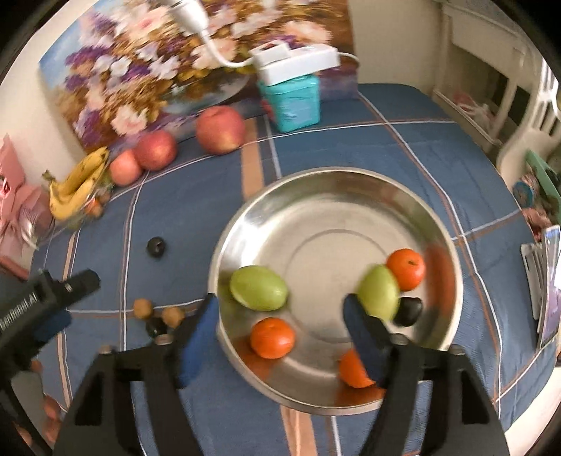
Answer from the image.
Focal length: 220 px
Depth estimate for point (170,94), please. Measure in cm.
27 cm.
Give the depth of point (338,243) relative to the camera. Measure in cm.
21 cm.
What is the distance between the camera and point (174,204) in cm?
27 cm.
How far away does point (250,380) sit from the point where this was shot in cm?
14 cm.
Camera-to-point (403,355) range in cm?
6 cm.
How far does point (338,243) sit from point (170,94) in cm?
36 cm.
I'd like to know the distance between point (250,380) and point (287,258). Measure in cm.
12 cm.
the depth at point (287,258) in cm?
21 cm.
